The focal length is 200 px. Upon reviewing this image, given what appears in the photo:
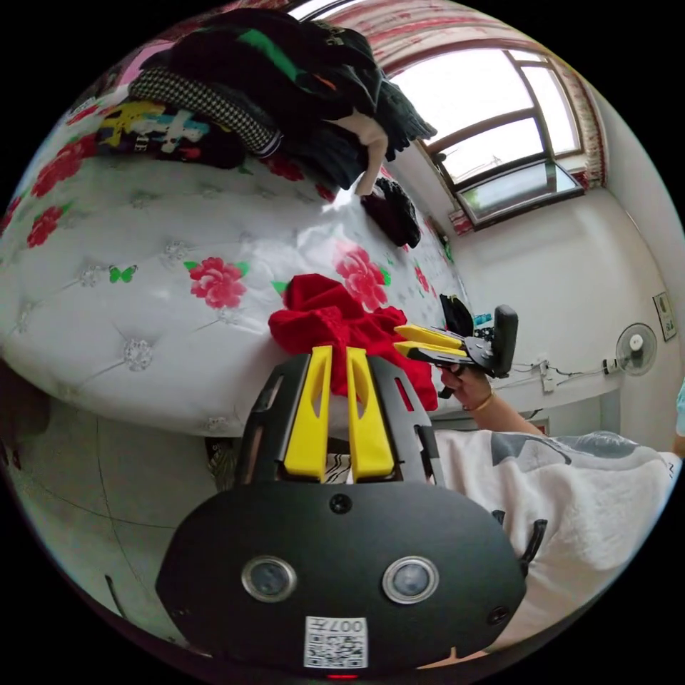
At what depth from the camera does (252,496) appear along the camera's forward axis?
4.6cm

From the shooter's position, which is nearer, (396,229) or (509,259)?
(396,229)

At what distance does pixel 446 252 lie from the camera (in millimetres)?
2478

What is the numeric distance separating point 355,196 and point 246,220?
25.60 inches

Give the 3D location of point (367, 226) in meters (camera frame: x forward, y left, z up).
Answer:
(0.759, -0.090, 0.516)

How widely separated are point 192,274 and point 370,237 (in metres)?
0.69

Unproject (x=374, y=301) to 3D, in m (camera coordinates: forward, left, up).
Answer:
(0.624, -0.090, 0.150)

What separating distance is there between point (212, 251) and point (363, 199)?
0.81m

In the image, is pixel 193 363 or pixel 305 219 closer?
pixel 193 363

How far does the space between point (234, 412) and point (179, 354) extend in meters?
0.12

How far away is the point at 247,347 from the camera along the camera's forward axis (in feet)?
1.02

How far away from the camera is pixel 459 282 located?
2403 millimetres

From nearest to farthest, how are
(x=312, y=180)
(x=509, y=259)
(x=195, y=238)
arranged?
(x=195, y=238)
(x=312, y=180)
(x=509, y=259)

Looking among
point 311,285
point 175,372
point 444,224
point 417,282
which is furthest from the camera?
point 444,224

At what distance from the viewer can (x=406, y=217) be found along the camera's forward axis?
2.610 ft

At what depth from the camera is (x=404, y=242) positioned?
0.92m

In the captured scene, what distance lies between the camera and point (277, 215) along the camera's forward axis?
424 mm

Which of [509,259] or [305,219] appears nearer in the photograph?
[305,219]

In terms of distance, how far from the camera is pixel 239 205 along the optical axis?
1.140ft

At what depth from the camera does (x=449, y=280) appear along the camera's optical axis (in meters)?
1.95

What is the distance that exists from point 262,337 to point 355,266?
1.320 ft

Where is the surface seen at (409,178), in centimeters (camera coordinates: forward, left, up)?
(185.6, -77.3, 207.9)

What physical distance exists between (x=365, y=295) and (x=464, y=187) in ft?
9.83
